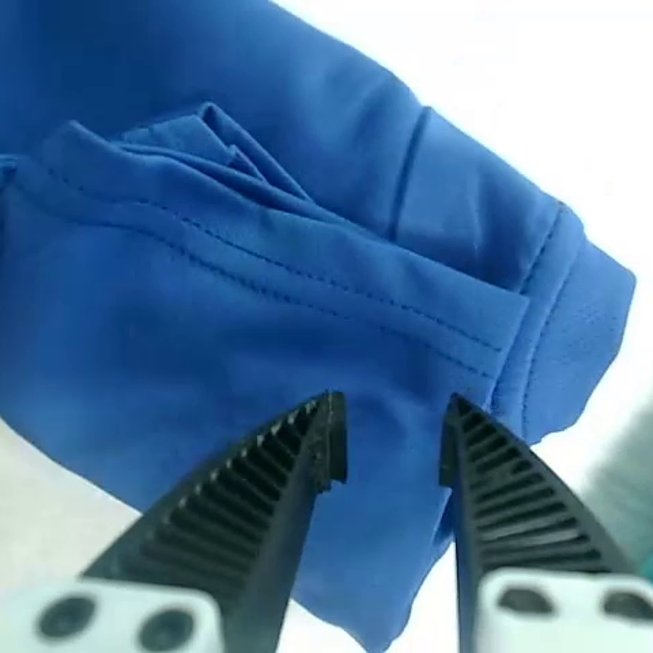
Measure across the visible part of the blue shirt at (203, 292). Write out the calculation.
Physical size ~ 11.6 cm
Edge pixels: (89, 479), (352, 49)
Apparent size = sqrt((352 - 89)**2 + (479 - 49)**2) = 504 px
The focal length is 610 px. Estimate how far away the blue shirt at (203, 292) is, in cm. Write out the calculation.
Depth = focal length * physical size / apparent size = 610 * 11.6 / 504 = 14.0 cm
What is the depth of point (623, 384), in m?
0.169
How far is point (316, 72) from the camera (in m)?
0.140
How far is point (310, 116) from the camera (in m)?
0.140
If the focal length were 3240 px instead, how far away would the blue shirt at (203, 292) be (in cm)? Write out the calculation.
Depth = focal length * physical size / apparent size = 3240 * 11.6 / 504 = 74.6 cm
